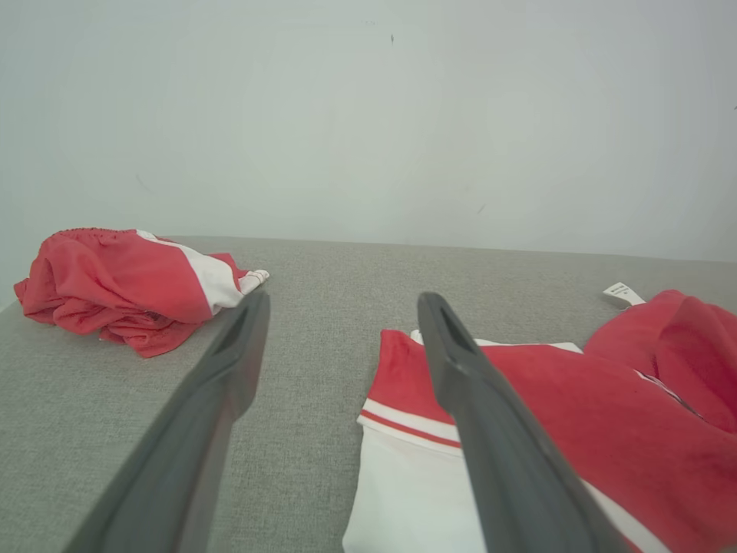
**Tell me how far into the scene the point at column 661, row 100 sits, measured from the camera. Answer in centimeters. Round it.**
~61 cm

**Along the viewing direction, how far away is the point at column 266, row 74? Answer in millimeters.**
~542 mm

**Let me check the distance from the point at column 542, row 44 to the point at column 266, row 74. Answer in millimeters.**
~403 mm

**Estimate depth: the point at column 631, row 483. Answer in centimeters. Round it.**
~18 cm

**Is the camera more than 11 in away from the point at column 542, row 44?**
Yep

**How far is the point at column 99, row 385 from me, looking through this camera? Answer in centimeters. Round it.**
~23 cm

